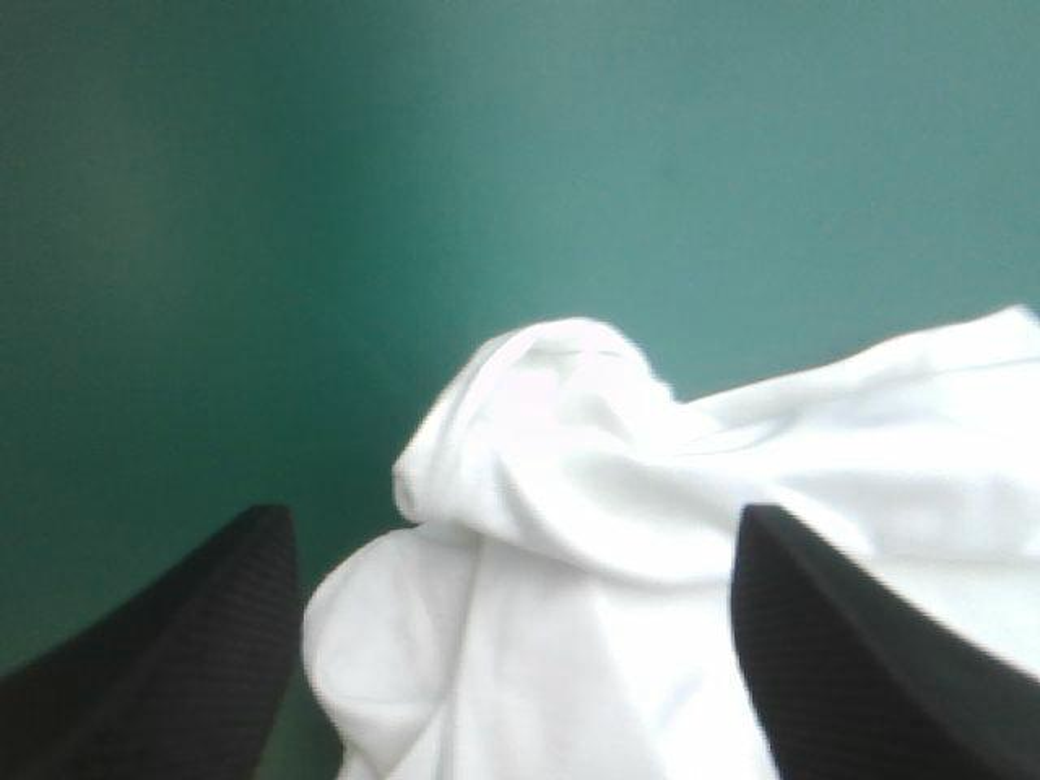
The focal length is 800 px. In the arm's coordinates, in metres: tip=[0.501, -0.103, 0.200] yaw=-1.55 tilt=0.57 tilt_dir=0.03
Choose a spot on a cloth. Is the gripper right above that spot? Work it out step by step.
Cloth: at (537, 632)
Going straight down, the gripper lands at: (525, 541)
Error right in the picture ≈ 0.002 m
Error up in the picture ≈ -0.026 m
Picture right, in the arm's axes = (cos(yaw), sin(yaw)) = (cos(-1.55), sin(-1.55)) = (0.021, -1.000)
Picture up, in the arm's axes = (-sin(yaw), cos(yaw)) = (1.000, 0.021)
Move = error right × picture right + error up × picture up = 0.002 × (0.021, -1.000) + (-0.026) × (1.000, 0.021) = (-0.026, -0.003) m
Goal = tip + move = (0.501, -0.103) + (-0.026, -0.003) = (0.475, -0.106) m
Length of the move = √((-0.026)² + (-0.003)²) = 0.026 m
Lined up (within 0.02 m)? 0.026 ≥ 0.02, so no
